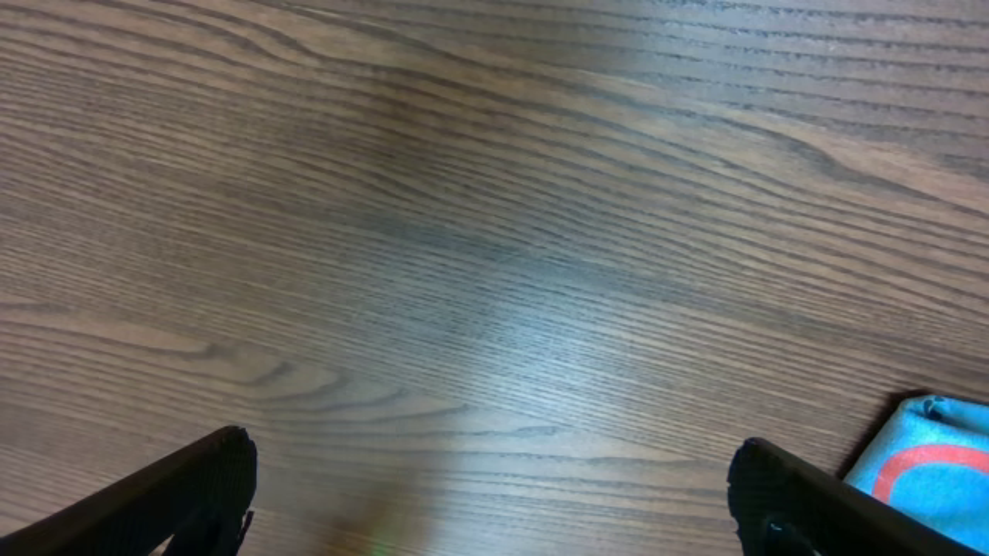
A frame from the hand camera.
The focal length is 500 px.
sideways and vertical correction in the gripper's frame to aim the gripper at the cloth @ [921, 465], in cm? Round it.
right 20cm / down 11cm
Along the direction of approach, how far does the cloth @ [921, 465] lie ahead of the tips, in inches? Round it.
4in
